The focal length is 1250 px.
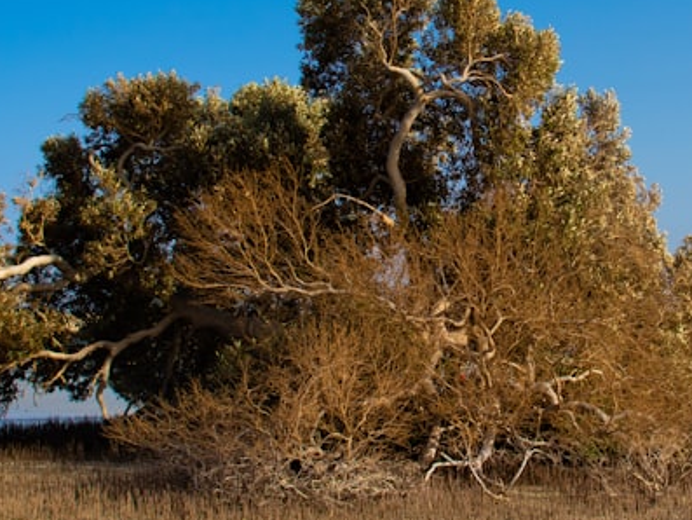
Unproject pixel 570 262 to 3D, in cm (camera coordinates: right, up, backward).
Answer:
(317, -4, -1744)

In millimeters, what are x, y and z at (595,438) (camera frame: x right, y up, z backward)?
(3306, -2371, -16475)

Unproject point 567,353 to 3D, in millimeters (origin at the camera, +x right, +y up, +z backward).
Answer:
(2977, -1256, -16697)

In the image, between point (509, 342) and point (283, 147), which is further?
point (283, 147)

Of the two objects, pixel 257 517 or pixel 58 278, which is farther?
pixel 58 278

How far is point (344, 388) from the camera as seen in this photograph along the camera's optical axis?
15.1 metres

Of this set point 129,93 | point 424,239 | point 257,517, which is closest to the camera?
point 257,517

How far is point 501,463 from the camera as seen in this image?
17.7 meters

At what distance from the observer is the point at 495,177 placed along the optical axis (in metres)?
20.2

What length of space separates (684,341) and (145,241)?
32.1ft

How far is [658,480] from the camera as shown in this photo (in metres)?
15.9

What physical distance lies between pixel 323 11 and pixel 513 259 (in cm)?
662

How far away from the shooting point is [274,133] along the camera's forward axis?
21.1 m

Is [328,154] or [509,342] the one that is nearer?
[509,342]

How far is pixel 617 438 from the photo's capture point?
53.2 ft

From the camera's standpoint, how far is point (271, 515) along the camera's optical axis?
46.8ft

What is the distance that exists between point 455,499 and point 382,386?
1619 mm

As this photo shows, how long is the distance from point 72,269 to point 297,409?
9122mm

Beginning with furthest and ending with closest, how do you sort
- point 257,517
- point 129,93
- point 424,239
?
point 129,93, point 424,239, point 257,517

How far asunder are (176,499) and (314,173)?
7.08 metres

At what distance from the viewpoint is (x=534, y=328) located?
52.7 feet

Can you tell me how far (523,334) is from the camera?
1620 centimetres

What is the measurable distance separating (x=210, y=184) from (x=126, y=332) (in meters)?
3.24
